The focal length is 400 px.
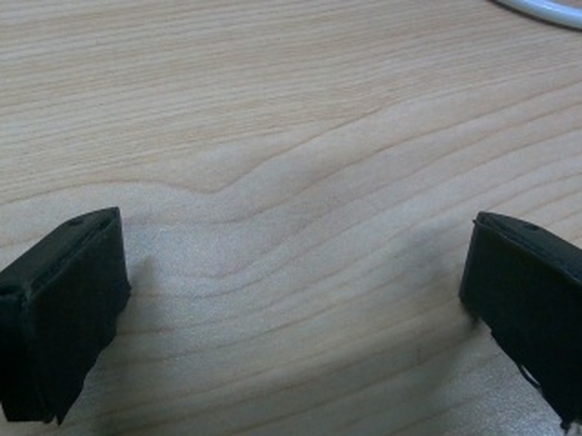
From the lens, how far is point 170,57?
0.476 feet

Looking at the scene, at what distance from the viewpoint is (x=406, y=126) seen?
14.2 centimetres

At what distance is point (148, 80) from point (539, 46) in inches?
6.05

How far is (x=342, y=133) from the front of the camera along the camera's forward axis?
0.452 feet

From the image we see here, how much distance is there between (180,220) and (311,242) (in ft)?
0.132

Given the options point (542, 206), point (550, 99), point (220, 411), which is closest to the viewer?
point (220, 411)

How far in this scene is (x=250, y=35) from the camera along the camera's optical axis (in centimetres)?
15.4

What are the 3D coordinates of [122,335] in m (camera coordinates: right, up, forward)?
(-0.046, -0.032, 0.103)

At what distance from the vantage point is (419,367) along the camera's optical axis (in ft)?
0.353

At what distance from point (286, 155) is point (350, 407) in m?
0.077

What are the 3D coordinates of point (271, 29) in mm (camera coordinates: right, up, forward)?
(-8, 75, 156)

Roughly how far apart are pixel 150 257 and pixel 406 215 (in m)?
0.079

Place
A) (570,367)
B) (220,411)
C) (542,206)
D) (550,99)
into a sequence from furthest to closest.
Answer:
(550,99) > (542,206) > (220,411) > (570,367)

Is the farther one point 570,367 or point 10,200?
point 10,200

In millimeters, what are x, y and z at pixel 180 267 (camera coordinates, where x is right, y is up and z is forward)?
(-32, -15, 113)

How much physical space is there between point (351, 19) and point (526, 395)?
0.143 m

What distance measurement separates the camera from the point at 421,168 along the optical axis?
13.5cm

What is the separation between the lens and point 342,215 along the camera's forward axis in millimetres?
125

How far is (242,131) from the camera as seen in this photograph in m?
0.134

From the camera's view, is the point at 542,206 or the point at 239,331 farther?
the point at 542,206

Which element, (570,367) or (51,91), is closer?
(570,367)

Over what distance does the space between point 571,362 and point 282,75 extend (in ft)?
0.393

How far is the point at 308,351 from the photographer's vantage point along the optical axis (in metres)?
0.106
